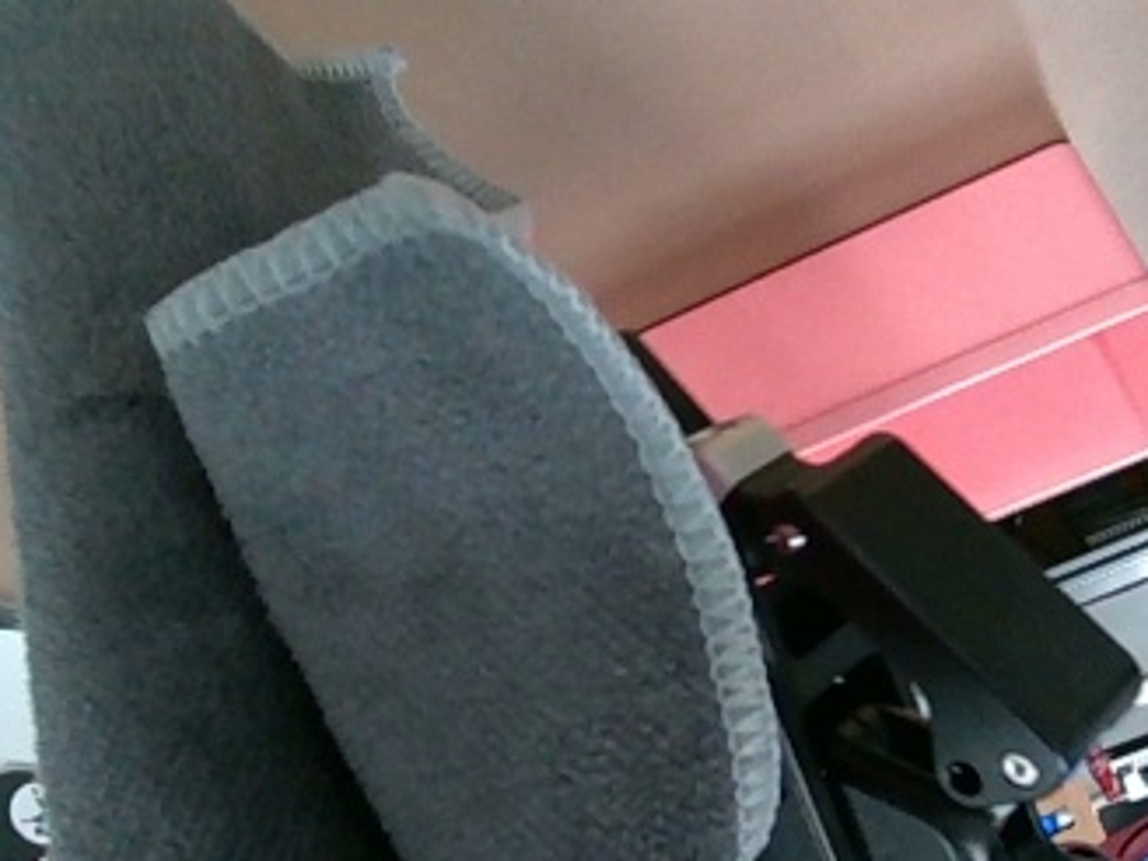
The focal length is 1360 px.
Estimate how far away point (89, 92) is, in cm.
18.6
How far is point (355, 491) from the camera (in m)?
0.168
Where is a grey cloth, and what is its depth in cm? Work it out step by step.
Location: (481, 530)
Edge pixels: (324, 708), (708, 498)
Span in the image = sqrt((708 - 324)**2 + (708 - 498)**2) = 438 px
Physical span ~ 5.5 cm
Depth = focal length * physical span / span in the image = 1360 * 5.5 / 438 = 17.1 cm
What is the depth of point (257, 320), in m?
0.164
